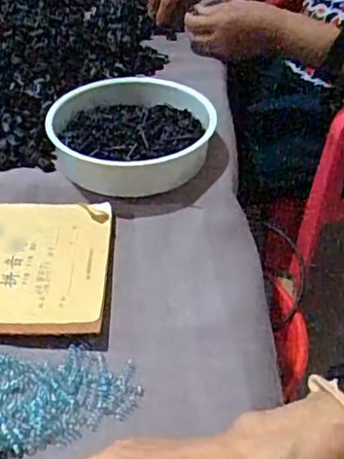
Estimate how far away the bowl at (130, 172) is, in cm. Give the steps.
Endpoints: (44, 130), (216, 130)
Actual size ≈ 17.6 cm
Size in pixels = 216 - 44 = 172 px
Focal length ≈ 580 px
Depth = focal length · actual size / size in pixels = 580 · 17.6 / 172 = 59.3 cm
